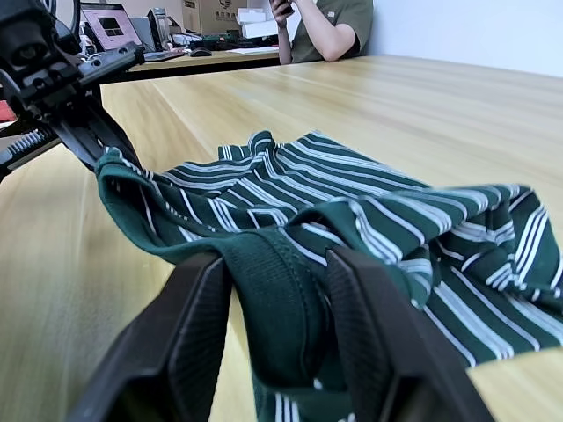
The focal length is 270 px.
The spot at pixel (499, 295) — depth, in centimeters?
Around 14.9 centimeters.
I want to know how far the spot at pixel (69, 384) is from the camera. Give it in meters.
It's roughly 0.124 meters from the lens.
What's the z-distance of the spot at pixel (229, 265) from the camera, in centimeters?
Around 9.1 centimeters.
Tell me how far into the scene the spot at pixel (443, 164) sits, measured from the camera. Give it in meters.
Maybe 0.282 meters.
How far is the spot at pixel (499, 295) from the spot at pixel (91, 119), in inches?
Looks like 11.3 inches.
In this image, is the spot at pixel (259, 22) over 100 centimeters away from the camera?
yes
